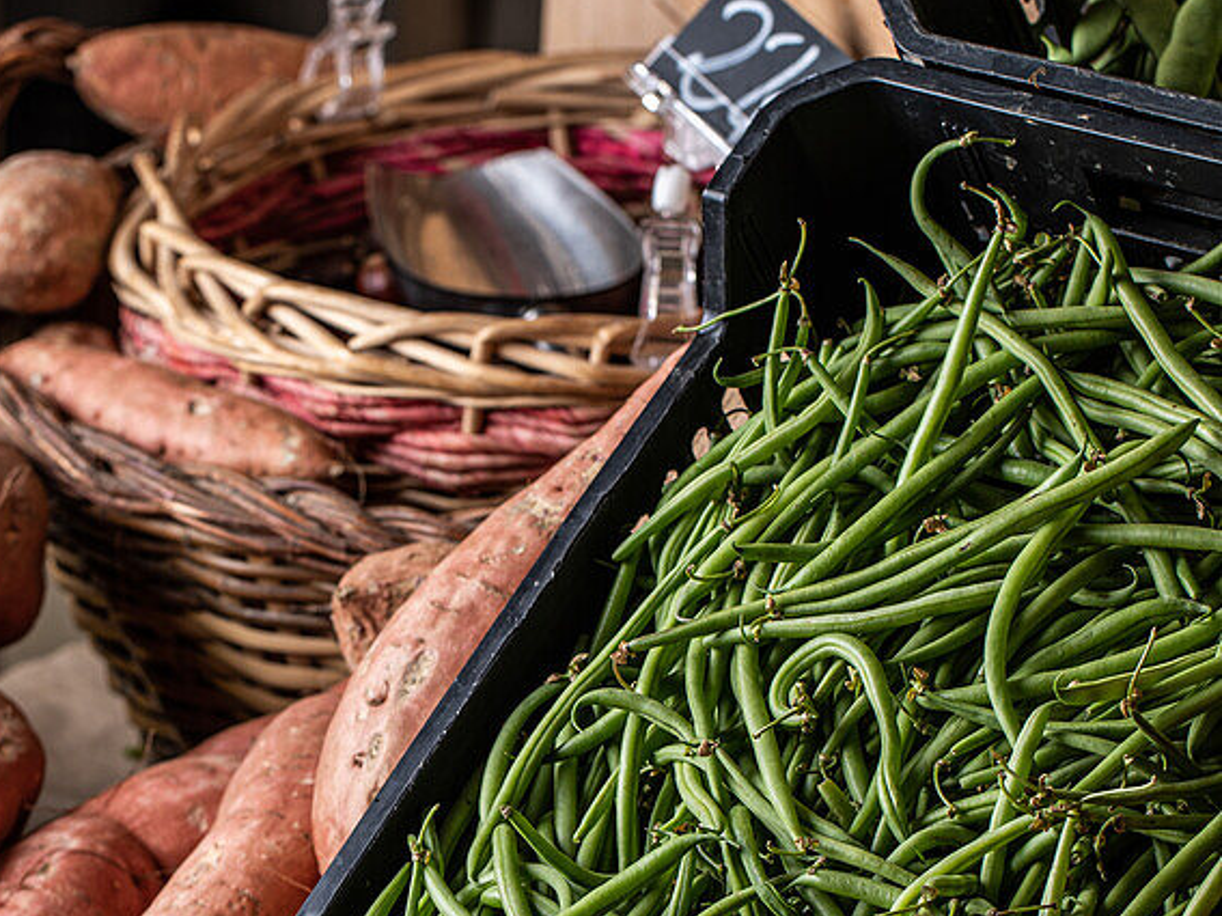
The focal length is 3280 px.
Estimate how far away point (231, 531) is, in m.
1.522
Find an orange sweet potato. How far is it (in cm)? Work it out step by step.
Location: (445, 632)
Opposite edges: (311, 833), (673, 358)
Apparent size = sqrt((673 - 311)^2 + (833 - 358)^2) = 597 px
True size ≈ 23.9 cm
Depth = focal length * true size / apparent size = 3280 * 23.9 / 597 = 131.3 cm
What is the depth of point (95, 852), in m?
1.416
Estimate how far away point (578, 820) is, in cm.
117.1
